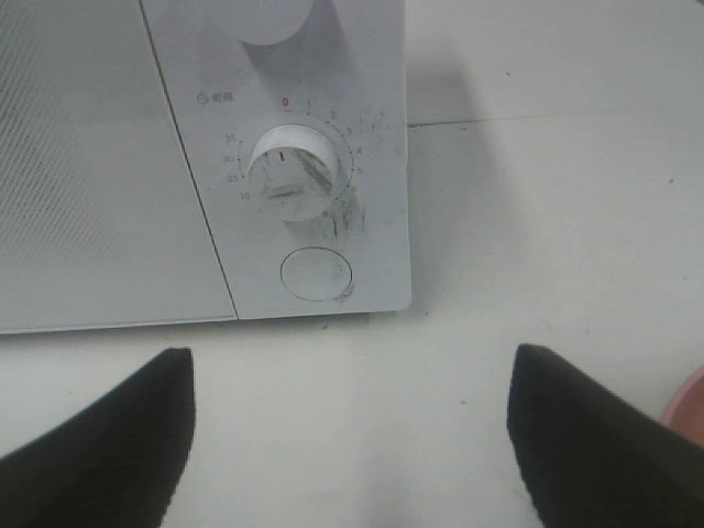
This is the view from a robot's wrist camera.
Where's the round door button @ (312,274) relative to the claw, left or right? left
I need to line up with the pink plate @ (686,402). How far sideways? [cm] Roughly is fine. 13 centimeters right
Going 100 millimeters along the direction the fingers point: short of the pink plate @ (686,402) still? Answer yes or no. no
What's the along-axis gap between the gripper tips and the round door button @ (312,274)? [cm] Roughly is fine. ~15 centimeters
